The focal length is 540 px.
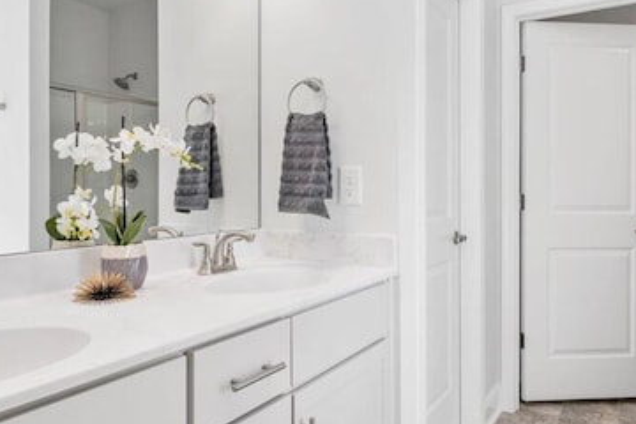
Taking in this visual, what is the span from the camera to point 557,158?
9.31 feet

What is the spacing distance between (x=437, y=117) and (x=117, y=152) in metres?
1.37

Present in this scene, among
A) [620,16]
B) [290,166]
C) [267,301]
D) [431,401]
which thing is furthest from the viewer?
[620,16]

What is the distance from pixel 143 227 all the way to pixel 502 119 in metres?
1.97

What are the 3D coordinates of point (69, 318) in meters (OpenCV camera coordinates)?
(-0.49, 0.21, 1.04)

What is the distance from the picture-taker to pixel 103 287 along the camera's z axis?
4.01 feet

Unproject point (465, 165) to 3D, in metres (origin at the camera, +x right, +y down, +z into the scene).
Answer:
(0.67, -0.22, 2.50)

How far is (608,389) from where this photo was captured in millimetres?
2915

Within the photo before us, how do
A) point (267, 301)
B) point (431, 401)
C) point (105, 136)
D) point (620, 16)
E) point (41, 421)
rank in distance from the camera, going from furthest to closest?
1. point (620, 16)
2. point (431, 401)
3. point (105, 136)
4. point (267, 301)
5. point (41, 421)

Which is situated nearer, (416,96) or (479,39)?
(416,96)

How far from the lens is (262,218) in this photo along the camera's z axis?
2.00 m

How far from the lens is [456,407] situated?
2527mm

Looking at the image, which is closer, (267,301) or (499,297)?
(267,301)

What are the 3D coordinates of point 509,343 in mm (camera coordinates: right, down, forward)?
(969, 664, 2828)

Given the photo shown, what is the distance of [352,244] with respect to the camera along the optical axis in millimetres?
1776

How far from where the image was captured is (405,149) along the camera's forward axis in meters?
1.69

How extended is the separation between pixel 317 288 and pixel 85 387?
2.24 feet

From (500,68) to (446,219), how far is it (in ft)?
3.21

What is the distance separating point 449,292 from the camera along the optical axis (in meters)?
2.40

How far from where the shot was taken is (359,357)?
151 cm

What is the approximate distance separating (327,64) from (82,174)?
884mm

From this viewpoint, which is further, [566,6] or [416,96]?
[566,6]

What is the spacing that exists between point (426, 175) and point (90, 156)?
1.16 m
